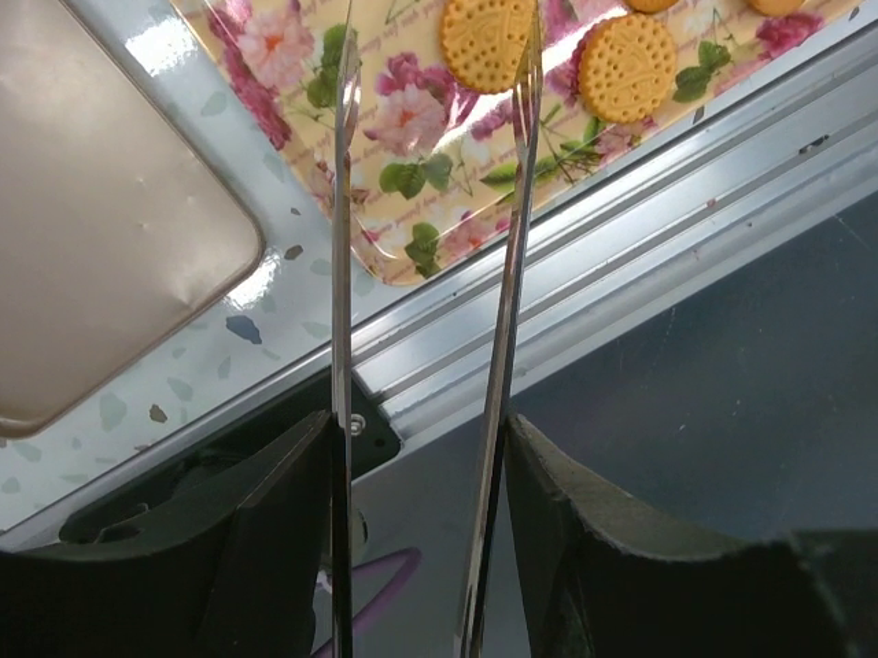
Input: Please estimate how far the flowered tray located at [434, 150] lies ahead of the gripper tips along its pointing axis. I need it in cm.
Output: 16.2 centimeters
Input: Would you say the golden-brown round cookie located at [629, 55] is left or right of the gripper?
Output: right
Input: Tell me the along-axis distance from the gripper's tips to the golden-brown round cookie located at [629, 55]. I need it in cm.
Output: 18.1 centimeters
